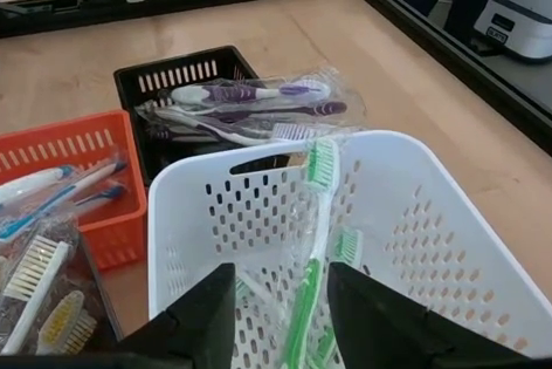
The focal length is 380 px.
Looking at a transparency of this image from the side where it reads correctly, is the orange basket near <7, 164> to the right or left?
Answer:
left
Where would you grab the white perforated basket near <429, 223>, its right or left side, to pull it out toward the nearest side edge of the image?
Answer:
right
